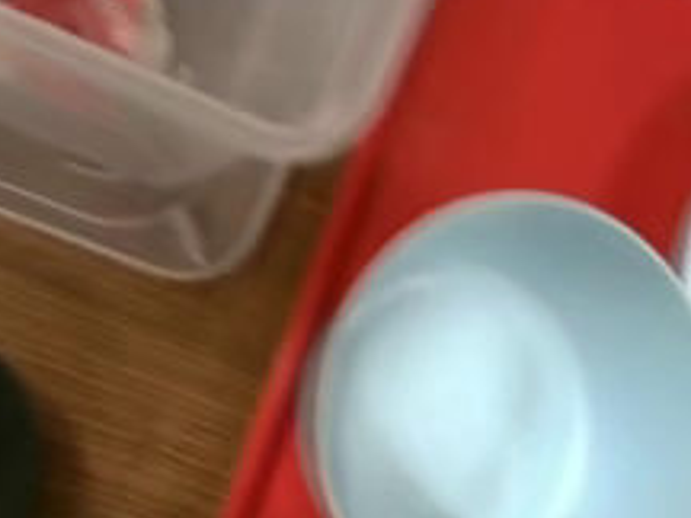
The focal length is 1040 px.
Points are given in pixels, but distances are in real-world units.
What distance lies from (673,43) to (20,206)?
8.70 inches

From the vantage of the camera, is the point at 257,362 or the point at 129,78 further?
the point at 257,362

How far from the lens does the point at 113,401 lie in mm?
276

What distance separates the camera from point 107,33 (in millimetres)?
234

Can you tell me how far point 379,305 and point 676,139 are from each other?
12.7 cm

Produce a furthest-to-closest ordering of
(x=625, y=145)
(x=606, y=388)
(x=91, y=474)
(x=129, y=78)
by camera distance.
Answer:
1. (x=625, y=145)
2. (x=606, y=388)
3. (x=91, y=474)
4. (x=129, y=78)

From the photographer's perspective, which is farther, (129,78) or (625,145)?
(625,145)

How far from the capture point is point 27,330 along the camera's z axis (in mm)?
269

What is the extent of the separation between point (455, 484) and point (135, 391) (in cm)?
10.0

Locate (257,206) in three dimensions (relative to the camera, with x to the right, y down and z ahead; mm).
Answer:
(-25, -14, 290)

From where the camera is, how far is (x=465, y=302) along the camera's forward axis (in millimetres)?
315

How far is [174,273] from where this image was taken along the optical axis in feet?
0.930

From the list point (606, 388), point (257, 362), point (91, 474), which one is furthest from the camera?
point (606, 388)

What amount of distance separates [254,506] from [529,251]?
10.6 cm

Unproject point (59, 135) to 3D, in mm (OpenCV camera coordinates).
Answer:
(-73, -31, 263)

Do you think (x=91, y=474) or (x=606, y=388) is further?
(x=606, y=388)

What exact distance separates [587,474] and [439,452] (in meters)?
0.048

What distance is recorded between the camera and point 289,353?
288 mm

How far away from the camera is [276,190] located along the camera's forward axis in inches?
11.60

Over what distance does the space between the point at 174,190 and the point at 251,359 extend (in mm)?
52

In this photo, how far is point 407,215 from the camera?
316 mm

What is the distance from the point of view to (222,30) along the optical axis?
0.298 m

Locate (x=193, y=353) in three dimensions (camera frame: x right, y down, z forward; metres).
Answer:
(-0.043, 0.027, 0.287)
